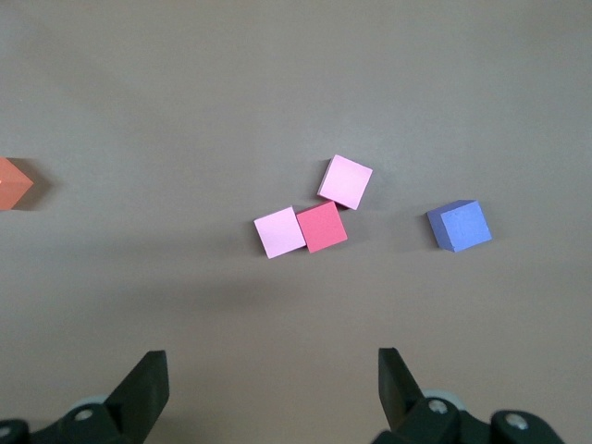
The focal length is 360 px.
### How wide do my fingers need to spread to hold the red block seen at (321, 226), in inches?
Approximately 2.3in.

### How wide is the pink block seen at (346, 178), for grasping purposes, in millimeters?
Approximately 60mm.

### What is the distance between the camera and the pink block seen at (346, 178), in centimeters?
Approximately 51.3cm.

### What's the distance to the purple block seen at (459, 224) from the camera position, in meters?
Approximately 0.518m.

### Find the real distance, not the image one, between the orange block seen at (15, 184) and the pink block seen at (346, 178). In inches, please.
Approximately 20.5in.

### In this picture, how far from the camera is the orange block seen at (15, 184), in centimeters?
Approximately 56.3cm.

